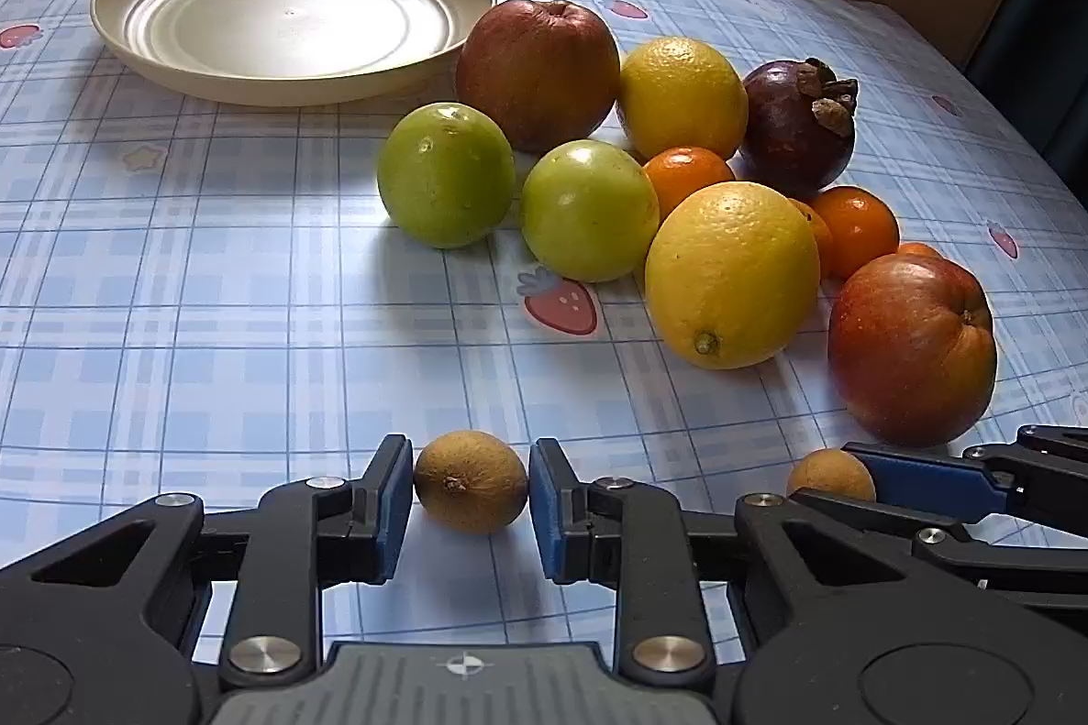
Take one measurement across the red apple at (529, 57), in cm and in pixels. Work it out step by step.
Physical size: about 6.1 cm
Edge pixels: (482, 16), (601, 121)
Size in pixels = sqrt((601 - 482)^2 + (121 - 16)^2) = 159 px
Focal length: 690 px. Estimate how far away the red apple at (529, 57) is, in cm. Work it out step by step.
Depth = focal length * physical size / size in pixels = 690 * 6.1 / 159 = 26.5 cm
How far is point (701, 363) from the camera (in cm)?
19.4
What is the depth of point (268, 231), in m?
0.23
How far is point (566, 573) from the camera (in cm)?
10.2
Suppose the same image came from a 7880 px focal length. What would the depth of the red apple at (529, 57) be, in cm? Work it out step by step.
Depth = focal length * physical size / size in pixels = 7880 * 6.1 / 159 = 302.3 cm
